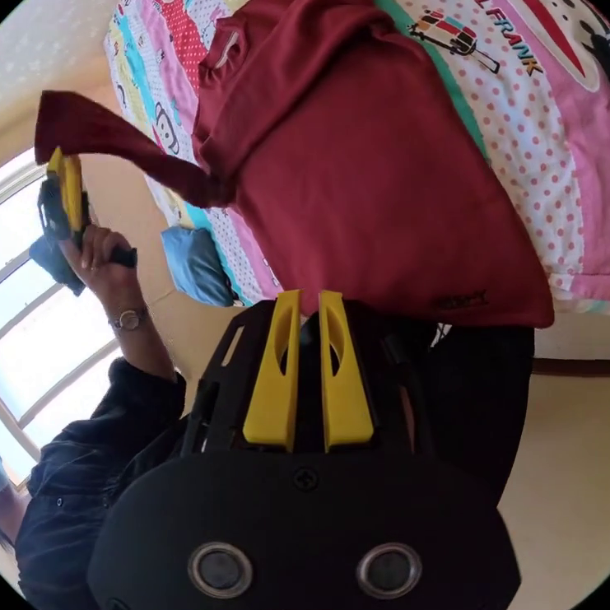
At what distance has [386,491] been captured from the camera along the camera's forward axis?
41 millimetres

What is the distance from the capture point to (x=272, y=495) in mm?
42

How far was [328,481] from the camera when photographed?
0.044 meters

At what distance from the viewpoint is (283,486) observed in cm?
4.3

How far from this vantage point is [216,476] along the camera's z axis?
44mm

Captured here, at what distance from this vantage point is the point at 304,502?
0.132ft

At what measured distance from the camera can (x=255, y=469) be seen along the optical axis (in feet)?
0.152
